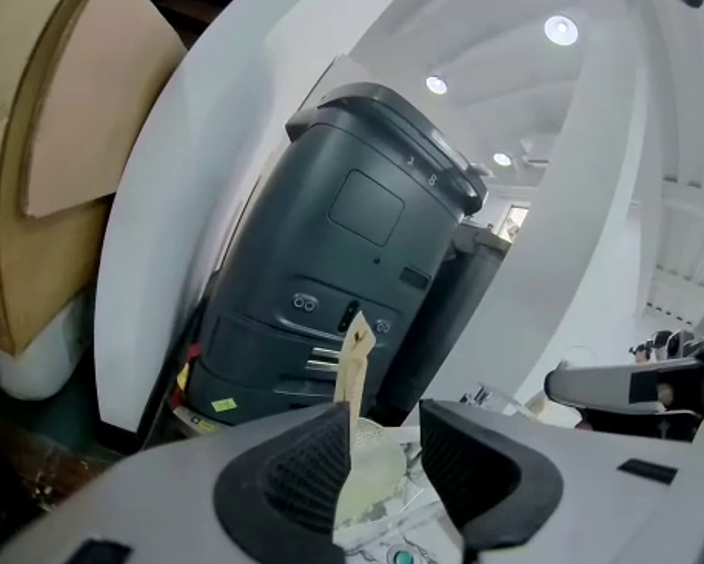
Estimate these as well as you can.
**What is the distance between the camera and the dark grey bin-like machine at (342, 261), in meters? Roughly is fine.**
0.52 m

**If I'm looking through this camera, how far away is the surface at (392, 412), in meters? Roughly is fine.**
0.93 m

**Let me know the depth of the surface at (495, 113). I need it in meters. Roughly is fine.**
4.03 m

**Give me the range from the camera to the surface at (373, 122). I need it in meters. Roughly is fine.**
0.44 m

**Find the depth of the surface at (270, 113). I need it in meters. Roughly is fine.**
0.68 m

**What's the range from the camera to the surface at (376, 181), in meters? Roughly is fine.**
0.48 m

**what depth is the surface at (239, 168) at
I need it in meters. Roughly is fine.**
0.73 m

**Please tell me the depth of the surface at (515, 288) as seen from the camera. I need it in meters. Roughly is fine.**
0.55 m

